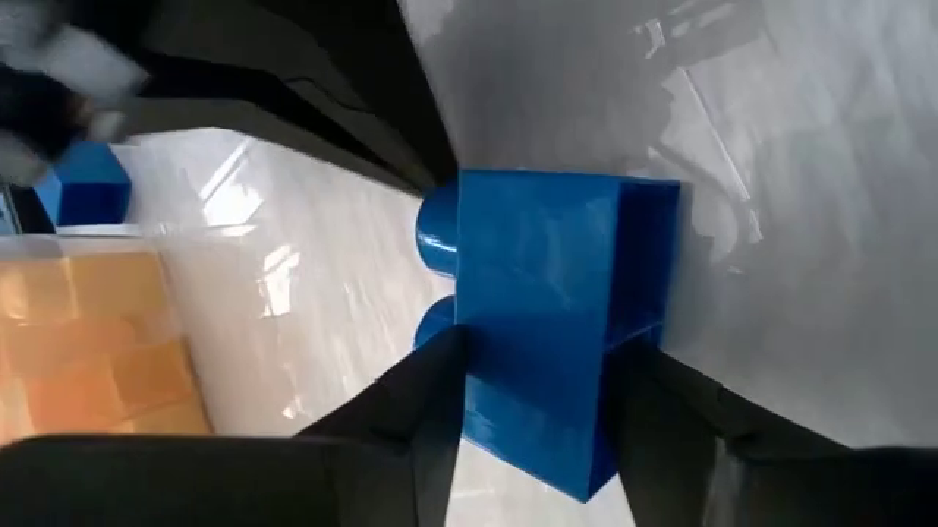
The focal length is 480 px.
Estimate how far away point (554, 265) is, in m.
0.091
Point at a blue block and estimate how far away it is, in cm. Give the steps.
Pixel: (564, 243)
Opposite edges: (526, 471), (551, 174)
Span in pixels = √((551 − 526)² + (471 − 174)²) = 298 px
Real span ≈ 6.1 cm
Distance = focal length × real span / span in pixels = 480 × 6.1 / 298 = 9.8 cm
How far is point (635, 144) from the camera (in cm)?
10.9
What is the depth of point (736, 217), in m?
0.100
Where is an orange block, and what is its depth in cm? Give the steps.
Pixel: (151, 368)
Opposite edges: (145, 349), (160, 406)
Span in pixels = √((160 − 145)² + (406 − 349)²) = 59 px
Real span ≈ 2.9 cm
Distance = focal length × real span / span in pixels = 480 × 2.9 / 59 = 23.6 cm
